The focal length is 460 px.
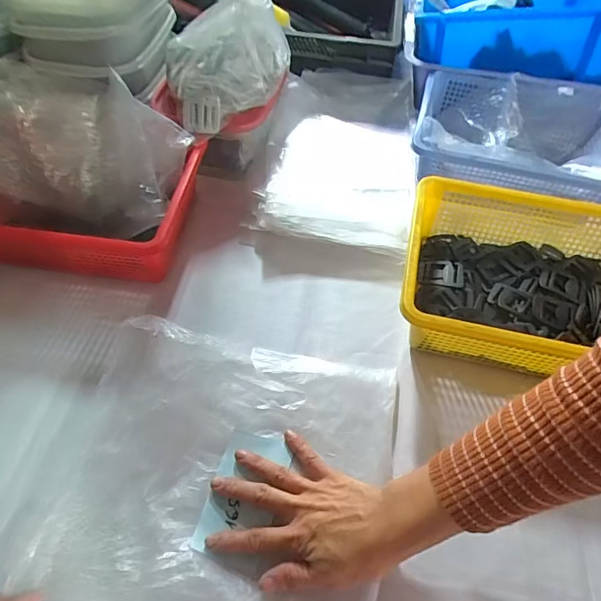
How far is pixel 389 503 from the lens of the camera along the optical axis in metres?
0.341

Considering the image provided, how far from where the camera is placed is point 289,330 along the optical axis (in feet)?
1.647

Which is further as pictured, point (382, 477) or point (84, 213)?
point (84, 213)

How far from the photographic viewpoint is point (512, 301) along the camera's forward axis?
19.76 inches

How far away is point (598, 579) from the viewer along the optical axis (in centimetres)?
37.3

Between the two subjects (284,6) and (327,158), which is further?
(284,6)

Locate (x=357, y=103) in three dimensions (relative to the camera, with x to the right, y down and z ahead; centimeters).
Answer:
(9.0, -31.3, 72.2)

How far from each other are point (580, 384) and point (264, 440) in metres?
0.266

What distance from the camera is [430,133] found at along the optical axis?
574mm

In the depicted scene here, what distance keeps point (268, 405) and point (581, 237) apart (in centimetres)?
41.4

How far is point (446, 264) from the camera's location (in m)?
0.527

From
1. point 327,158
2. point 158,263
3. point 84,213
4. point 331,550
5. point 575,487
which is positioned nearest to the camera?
point 575,487

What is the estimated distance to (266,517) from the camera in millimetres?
387

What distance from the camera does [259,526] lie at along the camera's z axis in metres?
0.379

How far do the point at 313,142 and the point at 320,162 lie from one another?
0.042 m

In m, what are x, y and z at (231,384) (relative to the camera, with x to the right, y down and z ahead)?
(-0.069, 0.084, 0.455)

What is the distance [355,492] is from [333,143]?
487 mm

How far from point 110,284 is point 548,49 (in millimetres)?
694

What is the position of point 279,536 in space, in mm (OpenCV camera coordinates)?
(-16, 186, 359)

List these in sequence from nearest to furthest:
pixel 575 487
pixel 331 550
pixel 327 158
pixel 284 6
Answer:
pixel 575 487
pixel 331 550
pixel 327 158
pixel 284 6

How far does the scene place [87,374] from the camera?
465 mm

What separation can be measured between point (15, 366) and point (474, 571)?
0.472 metres

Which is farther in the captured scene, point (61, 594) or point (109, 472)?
point (109, 472)
